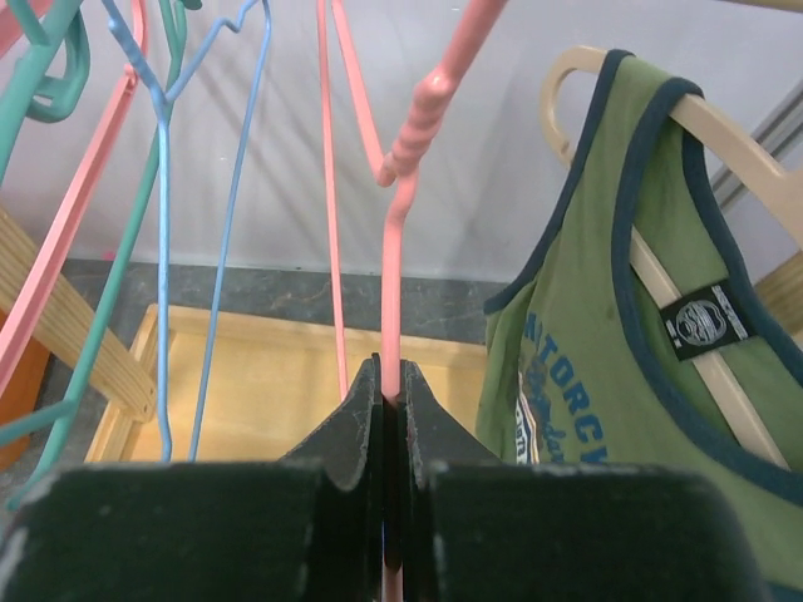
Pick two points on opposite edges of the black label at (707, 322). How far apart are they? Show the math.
Real size ≈ 3.6 cm
Edges: (695, 291), (717, 348)
Size in the image = sqrt((717 - 695)^2 + (348 - 291)^2) = 61 px
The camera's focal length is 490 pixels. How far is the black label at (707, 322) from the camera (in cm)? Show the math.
Depth = focal length * real size / size in the image = 490 * 3.6 / 61 = 28.9 cm
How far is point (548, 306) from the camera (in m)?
0.426
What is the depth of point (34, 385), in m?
0.568
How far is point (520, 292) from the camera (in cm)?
47.5
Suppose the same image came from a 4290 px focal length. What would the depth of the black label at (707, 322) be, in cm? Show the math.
Depth = focal length * real size / size in the image = 4290 * 3.6 / 61 = 253.2 cm
